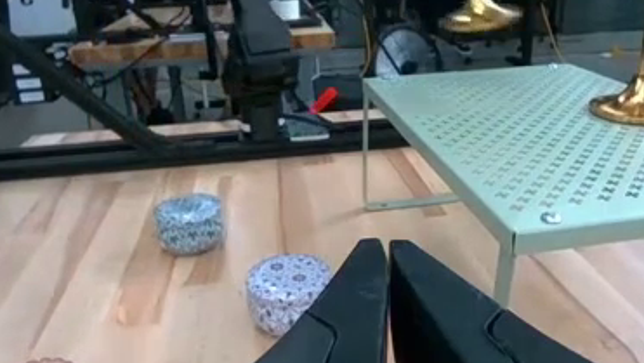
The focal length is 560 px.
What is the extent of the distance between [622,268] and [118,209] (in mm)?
502

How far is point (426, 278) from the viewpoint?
87mm

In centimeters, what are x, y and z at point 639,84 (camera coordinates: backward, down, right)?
(-40.1, -7.1, 23.2)

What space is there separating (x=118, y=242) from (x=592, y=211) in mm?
439

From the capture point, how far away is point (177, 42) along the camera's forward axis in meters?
1.675

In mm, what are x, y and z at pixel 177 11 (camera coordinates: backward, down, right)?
(-1870, -560, -471)

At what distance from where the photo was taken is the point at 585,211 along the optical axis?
0.269 m

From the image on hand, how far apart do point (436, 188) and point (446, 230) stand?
9.9cm

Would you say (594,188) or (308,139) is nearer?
(594,188)

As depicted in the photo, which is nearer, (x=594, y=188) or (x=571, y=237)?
(x=571, y=237)

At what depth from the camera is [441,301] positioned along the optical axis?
0.079 meters

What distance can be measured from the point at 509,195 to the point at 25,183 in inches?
24.73

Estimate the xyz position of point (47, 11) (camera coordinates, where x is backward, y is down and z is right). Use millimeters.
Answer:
(-2088, -622, -1000)

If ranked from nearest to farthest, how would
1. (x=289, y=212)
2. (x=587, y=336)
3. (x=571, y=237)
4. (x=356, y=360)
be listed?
(x=356, y=360) → (x=571, y=237) → (x=587, y=336) → (x=289, y=212)

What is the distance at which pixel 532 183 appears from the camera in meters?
0.302

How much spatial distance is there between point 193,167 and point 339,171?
7.48 inches

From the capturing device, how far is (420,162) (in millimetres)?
709

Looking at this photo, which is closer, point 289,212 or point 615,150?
point 615,150

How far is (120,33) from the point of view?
1.790m

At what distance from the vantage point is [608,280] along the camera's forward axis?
45.1cm

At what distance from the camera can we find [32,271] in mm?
515

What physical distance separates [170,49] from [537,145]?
4.860 ft

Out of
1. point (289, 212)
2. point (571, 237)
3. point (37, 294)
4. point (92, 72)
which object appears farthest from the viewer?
point (92, 72)
